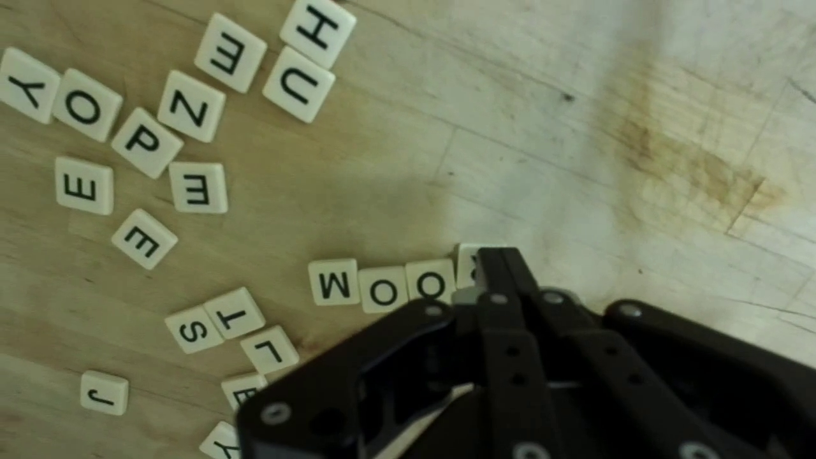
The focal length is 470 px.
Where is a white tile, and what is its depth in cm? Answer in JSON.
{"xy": [298, 83], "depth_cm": 15.5}
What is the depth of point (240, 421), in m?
0.082
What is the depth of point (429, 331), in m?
0.112
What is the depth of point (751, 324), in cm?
18.8
